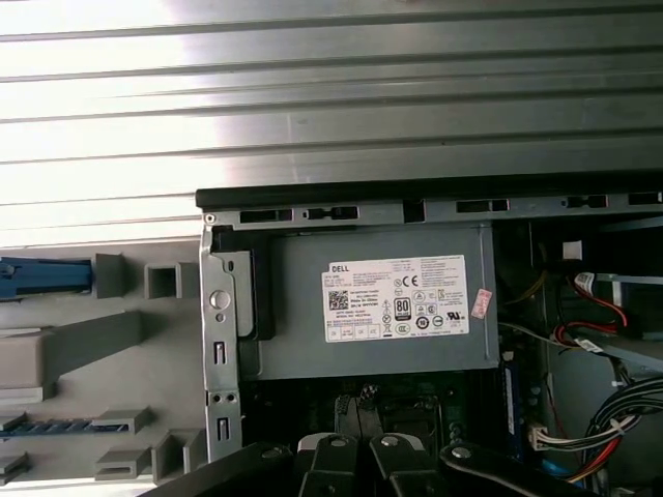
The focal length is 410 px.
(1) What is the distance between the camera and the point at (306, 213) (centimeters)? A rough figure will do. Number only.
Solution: 21
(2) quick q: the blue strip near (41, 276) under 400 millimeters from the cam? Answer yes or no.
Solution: Yes.
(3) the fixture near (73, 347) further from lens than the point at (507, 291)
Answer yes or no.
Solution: No.
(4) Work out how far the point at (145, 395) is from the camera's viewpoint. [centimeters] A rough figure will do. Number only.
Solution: 37
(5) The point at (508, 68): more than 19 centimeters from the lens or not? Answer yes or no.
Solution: Yes.
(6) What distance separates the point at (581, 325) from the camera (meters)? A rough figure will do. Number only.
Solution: 0.31
